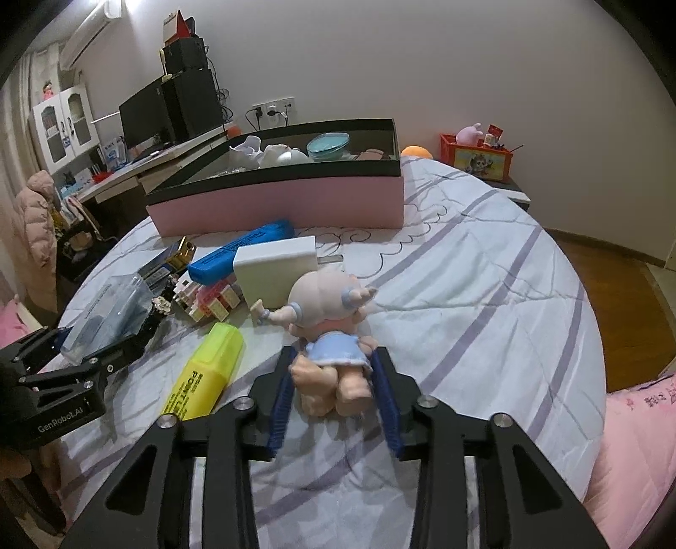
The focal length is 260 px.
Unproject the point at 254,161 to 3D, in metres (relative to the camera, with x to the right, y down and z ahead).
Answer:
(-0.106, -0.175, 0.314)

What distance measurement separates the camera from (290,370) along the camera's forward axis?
97mm

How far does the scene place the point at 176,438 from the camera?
0.057m

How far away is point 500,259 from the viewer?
0.522 ft

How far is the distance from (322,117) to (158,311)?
130.4cm

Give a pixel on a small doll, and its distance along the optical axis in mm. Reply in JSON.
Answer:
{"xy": [330, 334], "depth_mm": 117}

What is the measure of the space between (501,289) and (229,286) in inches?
6.75

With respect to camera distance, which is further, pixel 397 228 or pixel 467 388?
pixel 397 228

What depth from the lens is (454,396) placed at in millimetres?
102

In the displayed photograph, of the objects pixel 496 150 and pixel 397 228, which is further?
pixel 496 150

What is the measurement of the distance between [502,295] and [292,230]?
16.6cm

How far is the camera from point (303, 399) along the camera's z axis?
0.103 meters

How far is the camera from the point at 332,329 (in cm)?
12.0

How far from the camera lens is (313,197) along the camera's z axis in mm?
199

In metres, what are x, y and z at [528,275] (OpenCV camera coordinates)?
(0.137, -0.010, 0.145)

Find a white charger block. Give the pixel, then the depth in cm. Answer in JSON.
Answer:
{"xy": [275, 270], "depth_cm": 14.0}

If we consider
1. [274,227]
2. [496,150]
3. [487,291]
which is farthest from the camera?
[496,150]

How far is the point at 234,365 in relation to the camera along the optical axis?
0.425ft

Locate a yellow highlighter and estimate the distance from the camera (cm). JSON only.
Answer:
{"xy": [203, 372], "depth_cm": 11.6}

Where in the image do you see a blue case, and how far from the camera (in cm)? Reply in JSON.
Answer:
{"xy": [218, 264], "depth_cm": 14.5}

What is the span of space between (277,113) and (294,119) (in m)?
0.096
